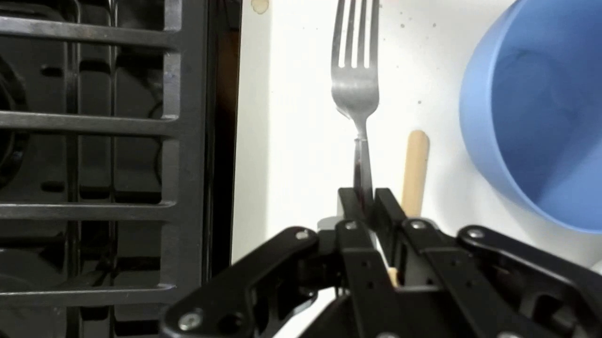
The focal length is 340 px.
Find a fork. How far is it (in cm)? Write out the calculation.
Location: (354, 89)
Edge pixels: (336, 107), (376, 107)
Size in pixels = 376 - 336 = 40 px
Physical size ≈ 2.0 cm
Depth = focal length · physical size / size in pixels = 340 · 2.0 / 40 = 17.0 cm
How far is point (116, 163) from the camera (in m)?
0.234
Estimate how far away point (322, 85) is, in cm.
25.0
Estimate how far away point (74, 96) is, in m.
0.235
